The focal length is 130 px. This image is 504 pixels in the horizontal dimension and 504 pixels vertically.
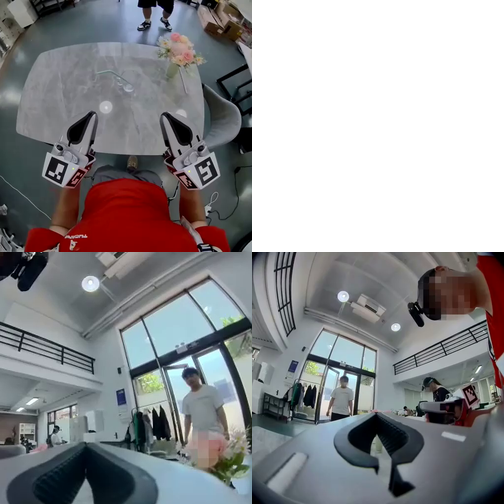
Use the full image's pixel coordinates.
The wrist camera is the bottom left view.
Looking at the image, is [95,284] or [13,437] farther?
[13,437]

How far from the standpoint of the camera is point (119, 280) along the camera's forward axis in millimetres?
4009

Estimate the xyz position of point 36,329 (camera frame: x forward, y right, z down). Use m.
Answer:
(3.055, -2.694, -1.560)

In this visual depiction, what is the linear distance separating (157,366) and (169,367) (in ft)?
1.116

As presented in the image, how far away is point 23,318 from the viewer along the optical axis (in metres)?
2.797

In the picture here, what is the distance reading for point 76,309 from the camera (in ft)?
15.280

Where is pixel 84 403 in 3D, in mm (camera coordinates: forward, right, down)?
(4475, -1538, 991)

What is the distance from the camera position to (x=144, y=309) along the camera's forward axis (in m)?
4.036

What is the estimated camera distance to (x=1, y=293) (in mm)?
2723

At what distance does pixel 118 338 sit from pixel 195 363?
8.199 ft

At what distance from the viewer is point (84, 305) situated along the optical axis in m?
4.601

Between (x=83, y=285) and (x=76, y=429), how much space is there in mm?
4662

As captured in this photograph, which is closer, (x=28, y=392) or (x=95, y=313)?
(x=28, y=392)

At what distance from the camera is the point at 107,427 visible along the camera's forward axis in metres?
3.686

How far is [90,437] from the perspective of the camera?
335.2 centimetres

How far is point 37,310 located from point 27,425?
6297 mm
